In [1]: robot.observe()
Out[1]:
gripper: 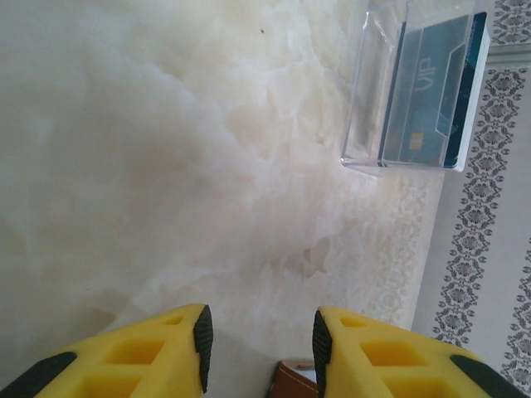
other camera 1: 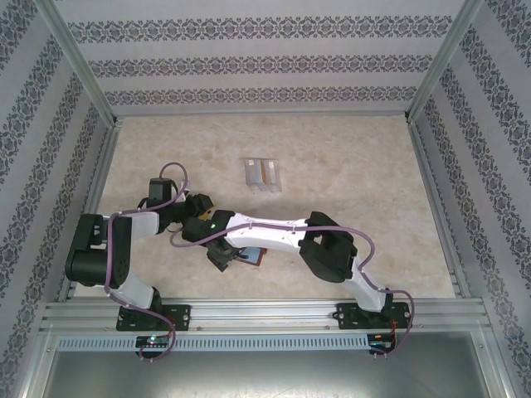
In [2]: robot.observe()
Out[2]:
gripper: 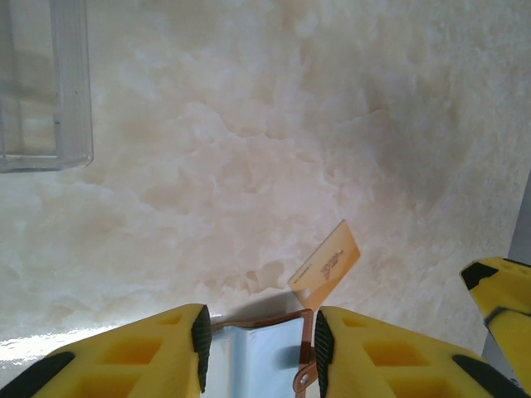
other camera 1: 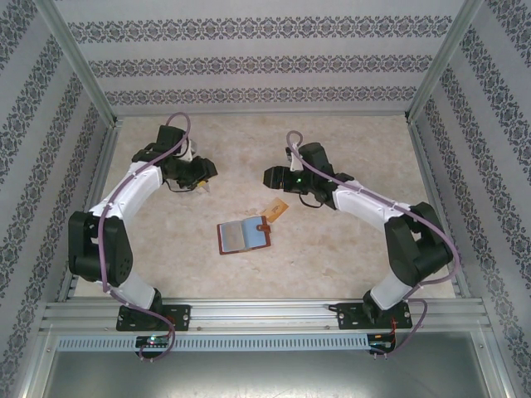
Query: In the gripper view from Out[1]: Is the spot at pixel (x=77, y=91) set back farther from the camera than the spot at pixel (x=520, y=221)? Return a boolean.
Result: false
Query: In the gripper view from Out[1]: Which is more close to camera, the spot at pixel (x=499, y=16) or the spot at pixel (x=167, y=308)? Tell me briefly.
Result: The spot at pixel (x=167, y=308) is in front.
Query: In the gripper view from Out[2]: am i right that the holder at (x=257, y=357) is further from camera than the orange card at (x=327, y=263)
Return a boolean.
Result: false
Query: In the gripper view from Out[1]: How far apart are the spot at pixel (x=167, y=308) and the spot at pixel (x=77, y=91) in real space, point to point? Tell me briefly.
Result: That's roughly 76 mm.
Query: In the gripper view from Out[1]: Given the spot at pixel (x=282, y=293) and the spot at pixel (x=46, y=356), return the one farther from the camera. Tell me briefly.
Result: Farther: the spot at pixel (x=282, y=293)
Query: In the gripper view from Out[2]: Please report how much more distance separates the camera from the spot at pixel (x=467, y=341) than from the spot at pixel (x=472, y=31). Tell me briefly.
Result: Roughly 182 mm farther from the camera.
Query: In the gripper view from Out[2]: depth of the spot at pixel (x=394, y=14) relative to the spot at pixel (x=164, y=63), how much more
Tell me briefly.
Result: Something like 113 mm.
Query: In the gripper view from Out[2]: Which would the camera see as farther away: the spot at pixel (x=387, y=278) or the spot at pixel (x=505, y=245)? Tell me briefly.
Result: I'd go with the spot at pixel (x=505, y=245).
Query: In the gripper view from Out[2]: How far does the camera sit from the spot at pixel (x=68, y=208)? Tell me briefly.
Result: That's 182 mm.
